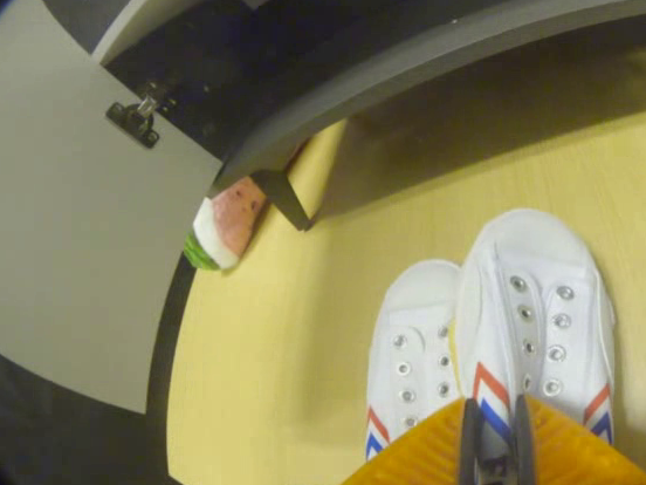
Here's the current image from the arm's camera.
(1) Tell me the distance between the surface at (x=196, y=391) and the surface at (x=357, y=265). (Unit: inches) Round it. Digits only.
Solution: 12
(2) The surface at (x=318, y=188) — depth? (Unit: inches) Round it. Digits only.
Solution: 18
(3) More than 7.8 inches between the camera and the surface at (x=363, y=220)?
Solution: yes
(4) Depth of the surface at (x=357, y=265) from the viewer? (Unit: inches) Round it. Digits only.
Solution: 13
